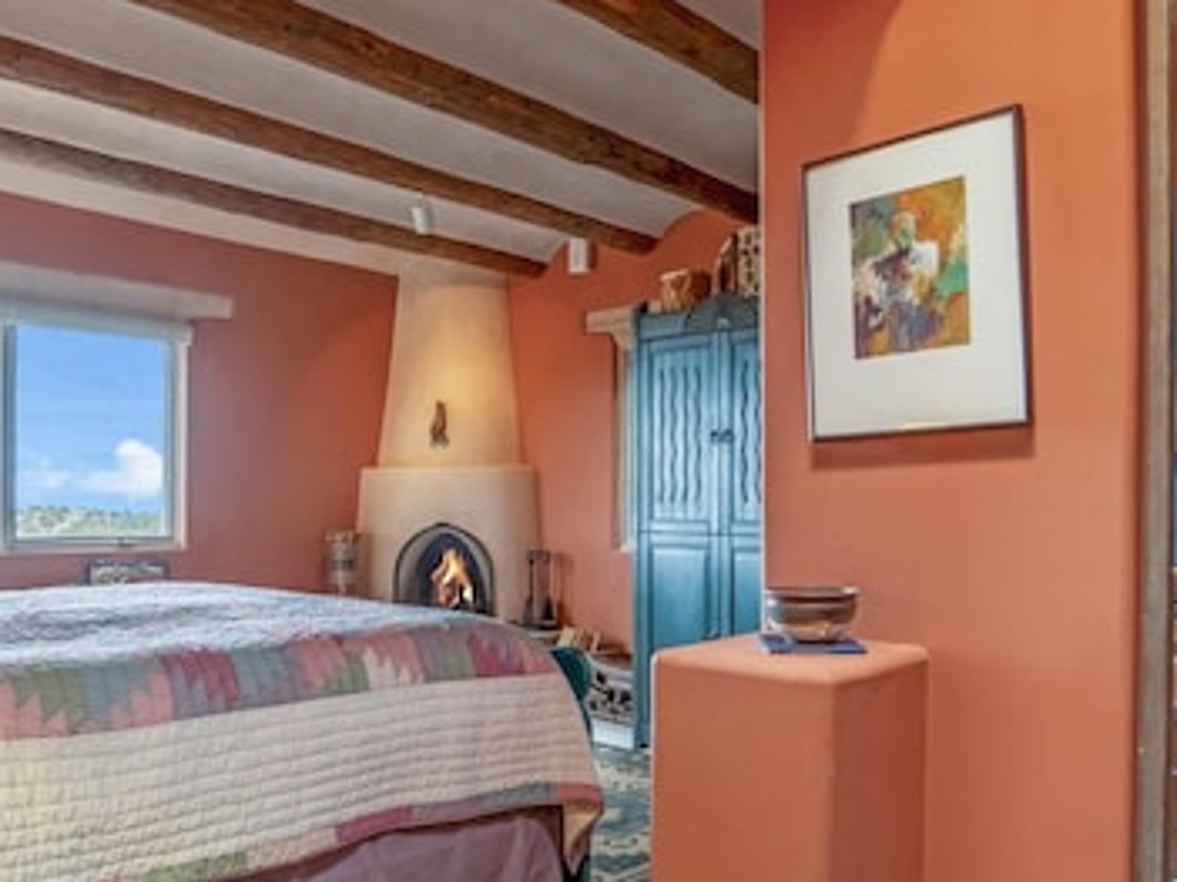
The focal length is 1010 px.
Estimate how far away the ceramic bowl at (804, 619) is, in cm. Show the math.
Endpoints: (762, 612), (857, 612)
Real size: about 14.7 cm
Apparent size = 857 - 762 = 95 px
Depth = focal length * real size / apparent size = 1010 * 14.7 / 95 = 156.3 cm
